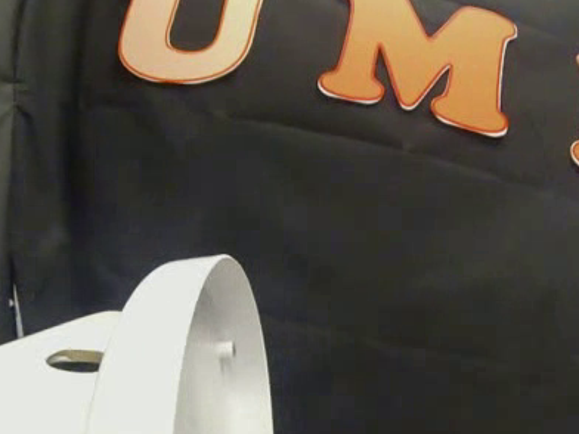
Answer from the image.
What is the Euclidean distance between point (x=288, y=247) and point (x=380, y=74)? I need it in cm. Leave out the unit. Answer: 47.9
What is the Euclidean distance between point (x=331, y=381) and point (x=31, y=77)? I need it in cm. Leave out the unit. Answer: 110.4
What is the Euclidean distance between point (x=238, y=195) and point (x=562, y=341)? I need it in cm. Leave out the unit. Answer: 81.9
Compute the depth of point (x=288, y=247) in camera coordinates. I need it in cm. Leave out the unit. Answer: 100.8
